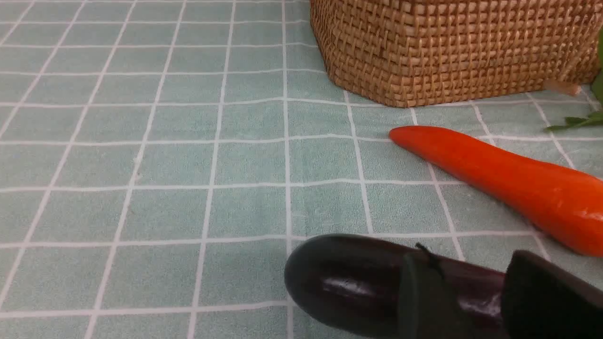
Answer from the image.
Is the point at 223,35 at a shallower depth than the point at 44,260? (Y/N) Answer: N
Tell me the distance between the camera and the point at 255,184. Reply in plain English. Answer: Close to 27.0 cm.
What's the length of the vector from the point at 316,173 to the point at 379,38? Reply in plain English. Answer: I'd say 10.4 cm.
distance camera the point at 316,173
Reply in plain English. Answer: Somewhere near 27.8 cm.
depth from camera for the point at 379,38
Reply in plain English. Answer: About 29.5 cm from the camera.
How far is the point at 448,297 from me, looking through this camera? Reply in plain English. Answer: Maybe 8.9 cm.
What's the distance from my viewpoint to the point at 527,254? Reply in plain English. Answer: Close to 11.2 cm.
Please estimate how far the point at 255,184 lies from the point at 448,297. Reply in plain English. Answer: Just about 19.2 cm.
